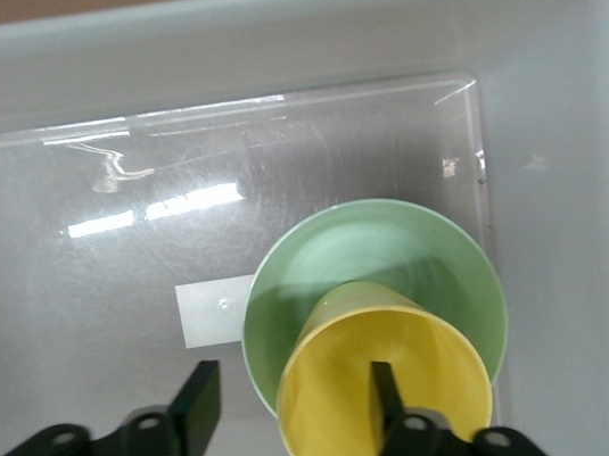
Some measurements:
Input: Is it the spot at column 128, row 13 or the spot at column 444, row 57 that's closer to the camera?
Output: the spot at column 128, row 13
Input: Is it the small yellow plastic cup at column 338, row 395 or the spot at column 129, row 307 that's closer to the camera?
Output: the small yellow plastic cup at column 338, row 395
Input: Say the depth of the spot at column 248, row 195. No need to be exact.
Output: 238 mm
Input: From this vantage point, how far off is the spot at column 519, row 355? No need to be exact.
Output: 236 mm
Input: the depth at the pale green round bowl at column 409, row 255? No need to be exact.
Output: 239 mm
